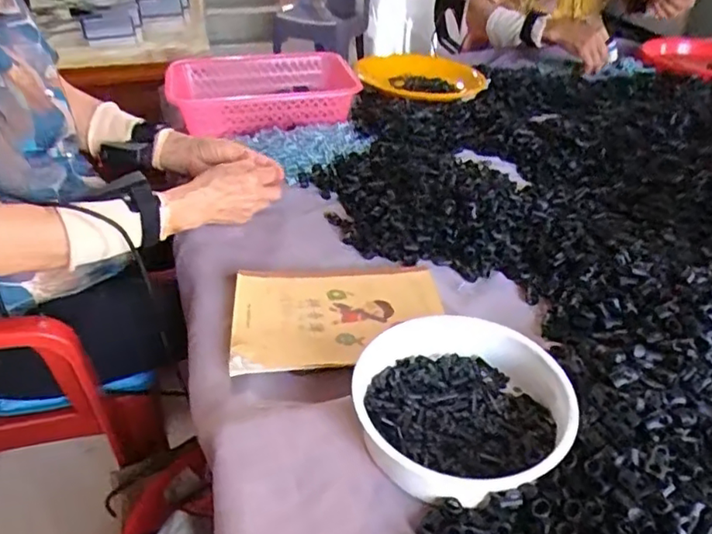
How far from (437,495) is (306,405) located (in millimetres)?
139

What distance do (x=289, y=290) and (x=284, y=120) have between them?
1.301ft

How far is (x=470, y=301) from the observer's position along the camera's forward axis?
61.9 cm

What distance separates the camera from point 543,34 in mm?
1116

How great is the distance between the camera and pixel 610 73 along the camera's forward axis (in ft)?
3.87

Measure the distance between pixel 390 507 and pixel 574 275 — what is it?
33.1cm

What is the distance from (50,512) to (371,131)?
129.2 centimetres

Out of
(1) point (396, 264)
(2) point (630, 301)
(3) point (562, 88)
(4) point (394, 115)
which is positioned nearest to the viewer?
(2) point (630, 301)

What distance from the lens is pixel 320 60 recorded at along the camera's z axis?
102.3 cm

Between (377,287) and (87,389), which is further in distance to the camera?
(87,389)

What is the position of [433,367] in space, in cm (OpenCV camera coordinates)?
(6.6, 8.6, 50.6)

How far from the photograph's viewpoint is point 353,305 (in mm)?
593

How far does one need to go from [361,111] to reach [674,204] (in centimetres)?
46.9

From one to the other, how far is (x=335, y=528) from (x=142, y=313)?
0.41 metres

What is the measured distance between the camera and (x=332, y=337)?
552 mm

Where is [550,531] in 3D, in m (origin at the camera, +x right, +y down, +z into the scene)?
(0.122, 0.166, 0.369)

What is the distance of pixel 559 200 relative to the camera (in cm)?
72.0

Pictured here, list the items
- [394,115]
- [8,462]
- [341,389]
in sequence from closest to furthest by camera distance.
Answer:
[341,389] < [394,115] < [8,462]

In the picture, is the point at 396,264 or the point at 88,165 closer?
the point at 396,264

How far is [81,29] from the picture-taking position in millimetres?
1616

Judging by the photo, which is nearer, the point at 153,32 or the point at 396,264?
the point at 396,264

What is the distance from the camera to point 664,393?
46.2 cm

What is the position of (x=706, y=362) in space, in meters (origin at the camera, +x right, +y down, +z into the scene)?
(0.297, 0.081, 0.499)
